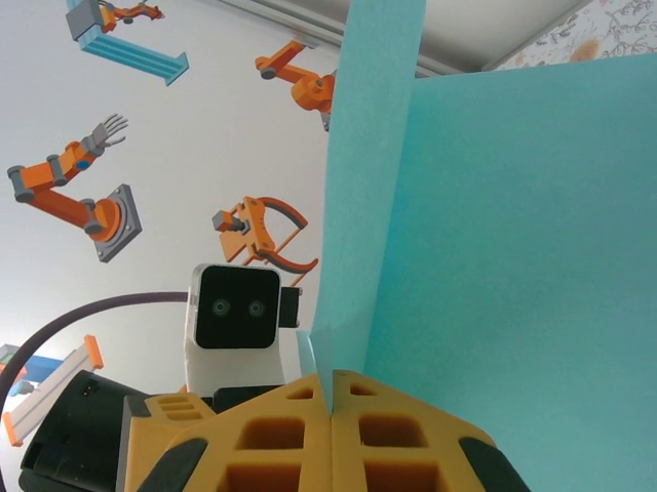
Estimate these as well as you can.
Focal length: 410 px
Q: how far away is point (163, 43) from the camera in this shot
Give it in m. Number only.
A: 0.637
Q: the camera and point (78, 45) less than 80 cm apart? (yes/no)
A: Yes
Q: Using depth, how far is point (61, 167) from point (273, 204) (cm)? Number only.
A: 32.5
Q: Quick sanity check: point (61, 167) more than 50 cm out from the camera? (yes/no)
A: Yes
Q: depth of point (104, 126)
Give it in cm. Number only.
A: 62.0
